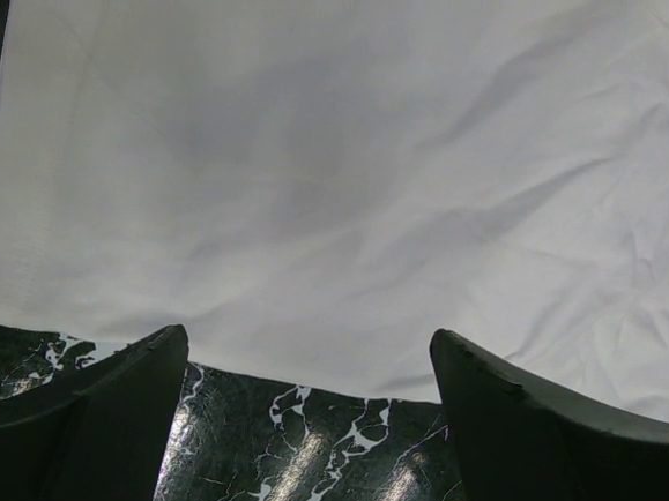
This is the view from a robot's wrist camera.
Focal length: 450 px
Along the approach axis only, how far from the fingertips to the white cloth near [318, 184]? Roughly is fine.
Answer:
7 cm forward.
